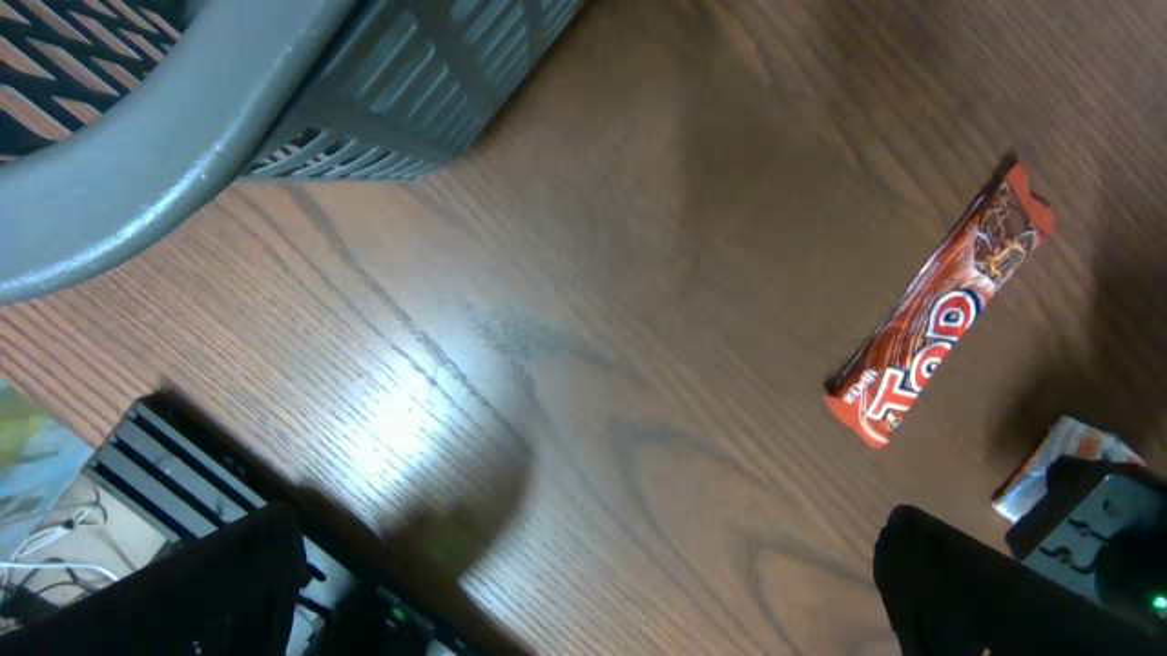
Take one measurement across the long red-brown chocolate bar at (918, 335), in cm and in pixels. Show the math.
Actual span ≈ 17.7 cm
Edge pixels: (848, 425), (1031, 194)
Span in the image = sqrt((1031 - 848)^2 + (425 - 194)^2) = 295 px
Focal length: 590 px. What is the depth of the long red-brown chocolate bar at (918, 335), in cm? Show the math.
Depth = focal length * actual span / span in the image = 590 * 17.7 / 295 = 35.4 cm
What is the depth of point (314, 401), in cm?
38.0
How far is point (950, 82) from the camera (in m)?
0.353
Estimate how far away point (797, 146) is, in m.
0.358
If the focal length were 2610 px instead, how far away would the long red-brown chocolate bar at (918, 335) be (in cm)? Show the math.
Depth = focal length * actual span / span in the image = 2610 * 17.7 / 295 = 156.6 cm
